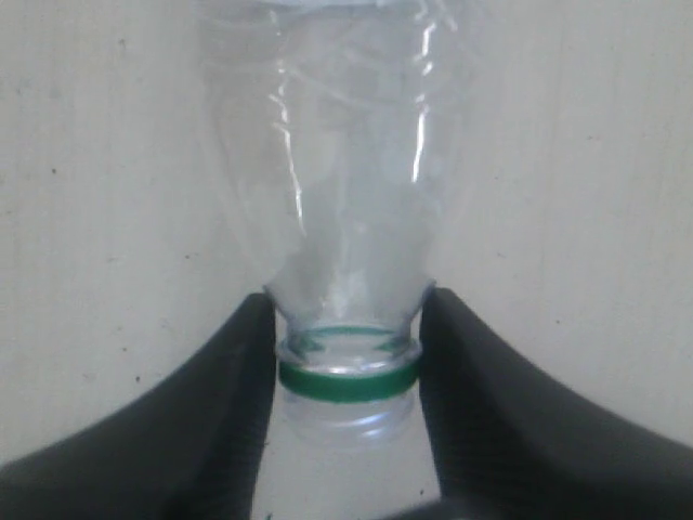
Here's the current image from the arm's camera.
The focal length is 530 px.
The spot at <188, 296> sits 0.155 m from the camera.
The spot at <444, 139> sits 0.145 m from the camera.
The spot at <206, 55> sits 0.149 m from the camera.
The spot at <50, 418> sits 0.161 m from the camera.
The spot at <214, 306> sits 0.155 m from the camera.
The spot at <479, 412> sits 0.079 m from the camera.
